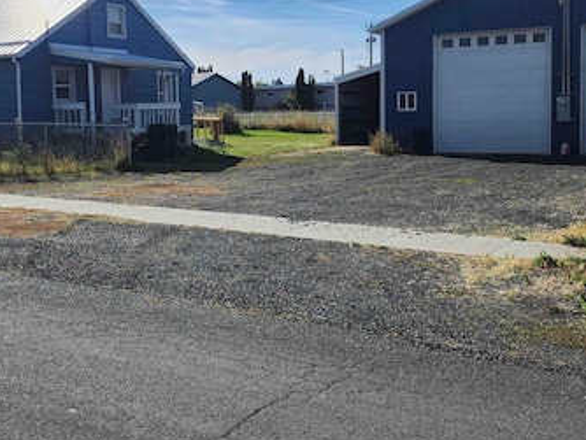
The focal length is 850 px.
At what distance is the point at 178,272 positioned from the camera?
844cm

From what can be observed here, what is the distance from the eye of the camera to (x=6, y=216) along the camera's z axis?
40.3ft

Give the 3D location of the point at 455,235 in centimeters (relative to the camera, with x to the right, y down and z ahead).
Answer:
(196, 18, 1051)

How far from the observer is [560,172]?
1920cm

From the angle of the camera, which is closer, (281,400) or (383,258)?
(281,400)

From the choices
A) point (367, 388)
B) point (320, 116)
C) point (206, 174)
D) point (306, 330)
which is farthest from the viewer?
point (320, 116)

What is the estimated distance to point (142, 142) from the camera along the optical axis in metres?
24.7

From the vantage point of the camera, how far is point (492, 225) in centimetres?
1140

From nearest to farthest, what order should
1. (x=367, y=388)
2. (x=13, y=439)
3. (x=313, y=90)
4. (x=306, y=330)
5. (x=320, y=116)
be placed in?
(x=13, y=439)
(x=367, y=388)
(x=306, y=330)
(x=320, y=116)
(x=313, y=90)

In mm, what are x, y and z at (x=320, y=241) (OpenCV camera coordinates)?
(316, 243, 10191)

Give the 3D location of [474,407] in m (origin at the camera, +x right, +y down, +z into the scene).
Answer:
(1.01, 1.04, 4.94)

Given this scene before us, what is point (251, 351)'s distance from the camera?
19.5 ft

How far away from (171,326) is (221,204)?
7.41 metres

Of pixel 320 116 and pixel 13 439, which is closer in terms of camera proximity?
pixel 13 439

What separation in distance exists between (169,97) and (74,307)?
2558 cm

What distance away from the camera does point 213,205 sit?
535 inches

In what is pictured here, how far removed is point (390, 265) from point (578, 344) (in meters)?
2.80

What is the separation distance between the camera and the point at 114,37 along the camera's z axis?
29.3m

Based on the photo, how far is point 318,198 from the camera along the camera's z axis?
1449 cm

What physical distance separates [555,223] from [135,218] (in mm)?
5722

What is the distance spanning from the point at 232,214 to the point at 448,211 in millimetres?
3221

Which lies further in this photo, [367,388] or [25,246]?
[25,246]

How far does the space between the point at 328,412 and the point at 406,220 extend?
7.27 meters
